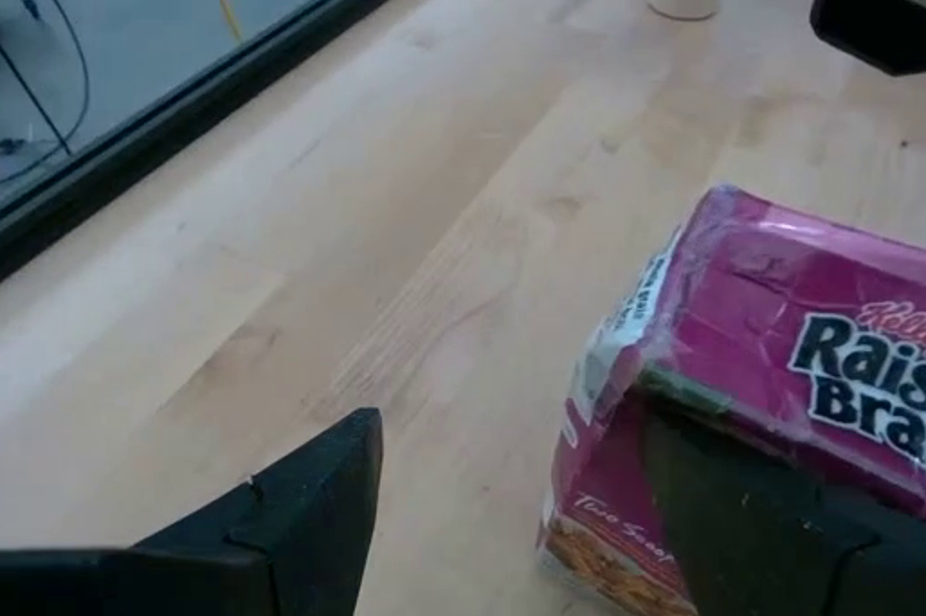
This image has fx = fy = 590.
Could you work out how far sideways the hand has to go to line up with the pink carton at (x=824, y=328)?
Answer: For the pink carton at (x=824, y=328): 0.044 m to the right.
